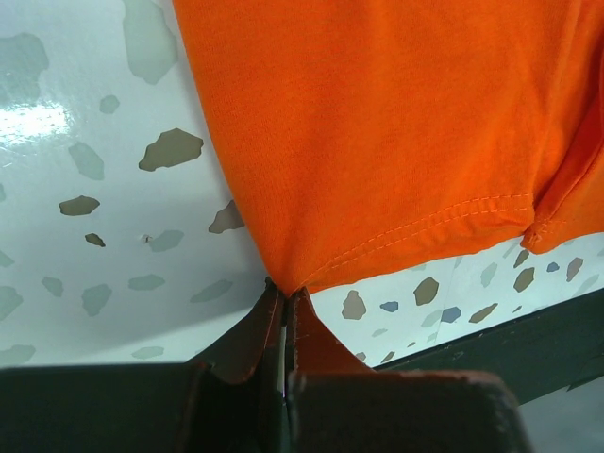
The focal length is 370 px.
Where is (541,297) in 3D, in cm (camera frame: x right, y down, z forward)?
(14.7, 4.3, 23.0)

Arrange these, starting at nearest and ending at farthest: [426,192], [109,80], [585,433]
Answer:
[109,80], [426,192], [585,433]

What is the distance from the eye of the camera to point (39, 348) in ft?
0.420

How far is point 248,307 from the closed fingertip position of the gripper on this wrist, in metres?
0.018

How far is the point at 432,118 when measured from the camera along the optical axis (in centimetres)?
12.8

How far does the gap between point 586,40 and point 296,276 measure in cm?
14.1

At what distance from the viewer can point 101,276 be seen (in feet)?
0.398

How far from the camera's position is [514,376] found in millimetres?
271

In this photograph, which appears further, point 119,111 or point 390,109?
point 390,109

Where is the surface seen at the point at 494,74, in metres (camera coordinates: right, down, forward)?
(0.065, -0.054, 0.127)

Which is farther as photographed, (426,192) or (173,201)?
(426,192)

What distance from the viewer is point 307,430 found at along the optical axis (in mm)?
30

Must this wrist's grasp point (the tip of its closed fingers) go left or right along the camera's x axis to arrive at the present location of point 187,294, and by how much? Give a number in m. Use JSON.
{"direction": "left", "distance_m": 0.037}

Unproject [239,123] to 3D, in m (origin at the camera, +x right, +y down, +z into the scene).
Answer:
(-0.020, -0.031, 0.105)

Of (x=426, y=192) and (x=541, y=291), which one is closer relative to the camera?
(x=426, y=192)

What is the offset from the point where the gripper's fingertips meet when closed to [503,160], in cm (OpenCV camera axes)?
(8.9, -5.3, 0.2)

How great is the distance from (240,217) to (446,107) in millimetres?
82

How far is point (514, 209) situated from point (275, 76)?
0.124m

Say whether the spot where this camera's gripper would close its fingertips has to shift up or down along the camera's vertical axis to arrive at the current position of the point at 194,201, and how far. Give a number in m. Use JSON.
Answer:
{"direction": "up", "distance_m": 0.033}

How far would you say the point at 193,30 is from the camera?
0.091 metres

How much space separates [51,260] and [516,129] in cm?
17.3

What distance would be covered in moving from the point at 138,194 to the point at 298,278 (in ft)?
0.198

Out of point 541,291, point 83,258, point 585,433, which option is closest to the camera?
point 83,258

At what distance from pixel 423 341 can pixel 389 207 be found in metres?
0.107

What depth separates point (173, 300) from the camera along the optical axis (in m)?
0.136

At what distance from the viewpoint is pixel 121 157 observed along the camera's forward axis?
0.340 feet

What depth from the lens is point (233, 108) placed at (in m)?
0.103
